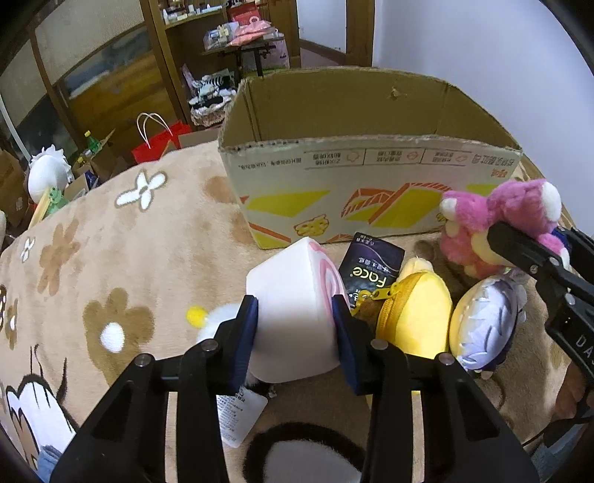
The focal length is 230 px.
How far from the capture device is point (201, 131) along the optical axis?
656 millimetres

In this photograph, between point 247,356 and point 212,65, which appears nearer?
point 247,356

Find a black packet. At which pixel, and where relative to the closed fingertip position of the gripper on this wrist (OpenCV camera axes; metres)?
[371, 268], offset (0.059, -0.016, 0.035)

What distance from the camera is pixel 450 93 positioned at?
0.179 meters

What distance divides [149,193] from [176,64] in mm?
1021

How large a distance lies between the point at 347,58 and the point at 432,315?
6.850ft

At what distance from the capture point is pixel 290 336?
91 millimetres

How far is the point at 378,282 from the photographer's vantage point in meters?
0.159

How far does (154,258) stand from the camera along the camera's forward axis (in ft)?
0.697

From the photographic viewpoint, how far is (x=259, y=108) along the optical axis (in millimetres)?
217

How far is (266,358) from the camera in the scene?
0.094 meters

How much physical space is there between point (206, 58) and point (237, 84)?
26.4 centimetres

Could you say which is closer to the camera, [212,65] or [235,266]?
[235,266]

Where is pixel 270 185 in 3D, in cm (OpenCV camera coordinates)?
(-1.4, -3.5, 13.8)

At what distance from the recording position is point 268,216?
0.164 m

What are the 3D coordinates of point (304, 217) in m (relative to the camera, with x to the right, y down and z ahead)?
(0.008, -0.019, 0.167)

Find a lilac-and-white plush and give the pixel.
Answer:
(486, 327)

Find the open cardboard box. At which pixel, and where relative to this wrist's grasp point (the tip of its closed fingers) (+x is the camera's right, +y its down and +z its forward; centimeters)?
[371,175], offset (4.9, -7.7, 0.3)

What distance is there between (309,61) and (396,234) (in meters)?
2.012

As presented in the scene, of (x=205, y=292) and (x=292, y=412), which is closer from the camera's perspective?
(x=292, y=412)

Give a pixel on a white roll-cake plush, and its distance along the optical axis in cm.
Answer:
[293,275], 10.9 cm

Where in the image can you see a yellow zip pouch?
(420, 316)
